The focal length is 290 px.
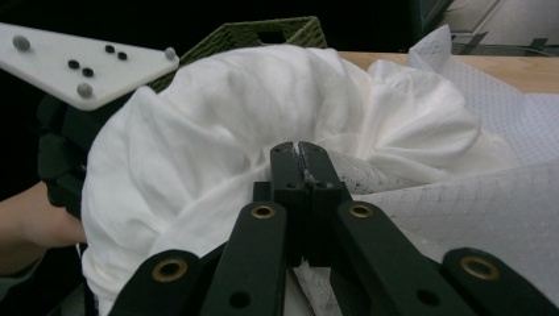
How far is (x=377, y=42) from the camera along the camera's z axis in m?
1.42

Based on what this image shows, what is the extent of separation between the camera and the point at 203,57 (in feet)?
1.84

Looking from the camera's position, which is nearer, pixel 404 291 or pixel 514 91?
pixel 404 291

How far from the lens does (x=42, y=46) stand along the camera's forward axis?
124 mm

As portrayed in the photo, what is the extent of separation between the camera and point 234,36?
1.885 ft

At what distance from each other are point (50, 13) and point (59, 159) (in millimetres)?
933

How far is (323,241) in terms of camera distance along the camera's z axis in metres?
0.08

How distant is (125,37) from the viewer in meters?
0.93

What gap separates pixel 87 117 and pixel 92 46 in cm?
3.5

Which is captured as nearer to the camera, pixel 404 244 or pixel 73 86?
pixel 404 244

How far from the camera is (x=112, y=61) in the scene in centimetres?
13.5

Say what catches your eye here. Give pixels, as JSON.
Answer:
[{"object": "white cloth", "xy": [218, 132]}]

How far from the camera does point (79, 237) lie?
0.597 ft

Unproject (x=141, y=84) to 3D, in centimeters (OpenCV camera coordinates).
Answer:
(-6.6, -3.5, 13.7)

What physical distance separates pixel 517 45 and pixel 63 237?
5.828 ft

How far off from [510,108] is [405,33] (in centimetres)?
125.9

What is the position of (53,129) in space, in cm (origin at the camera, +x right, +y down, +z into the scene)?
(-11.6, -1.4, 14.6)

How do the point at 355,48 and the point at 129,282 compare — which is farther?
the point at 355,48
